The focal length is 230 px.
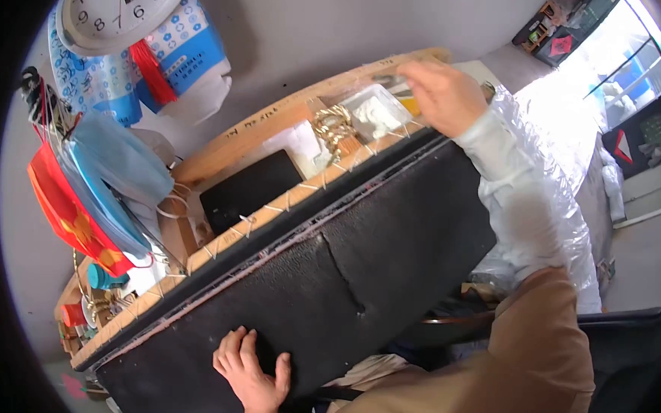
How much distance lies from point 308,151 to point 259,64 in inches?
8.99

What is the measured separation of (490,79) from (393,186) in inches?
29.03

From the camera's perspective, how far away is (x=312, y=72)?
1.620 ft

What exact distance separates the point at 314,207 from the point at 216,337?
10.60 inches

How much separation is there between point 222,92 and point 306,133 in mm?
159

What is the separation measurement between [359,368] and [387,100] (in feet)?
1.872

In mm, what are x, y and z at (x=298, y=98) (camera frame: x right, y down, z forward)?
(-53, -168, 334)

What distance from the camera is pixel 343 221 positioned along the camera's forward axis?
0.346 meters

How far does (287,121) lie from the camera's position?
0.338m

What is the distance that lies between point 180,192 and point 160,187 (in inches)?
3.29

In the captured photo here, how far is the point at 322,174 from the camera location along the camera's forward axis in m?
0.276

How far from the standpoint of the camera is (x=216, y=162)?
12.28 inches

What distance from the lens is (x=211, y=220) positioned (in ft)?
1.056

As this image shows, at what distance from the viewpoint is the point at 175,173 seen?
0.295 m

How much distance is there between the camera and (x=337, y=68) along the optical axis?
0.521 m

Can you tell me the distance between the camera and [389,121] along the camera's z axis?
388 mm

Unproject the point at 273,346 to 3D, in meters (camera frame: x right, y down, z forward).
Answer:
(-0.092, 0.216, 0.303)

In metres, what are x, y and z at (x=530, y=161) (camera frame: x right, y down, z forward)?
(0.237, -0.052, 0.194)
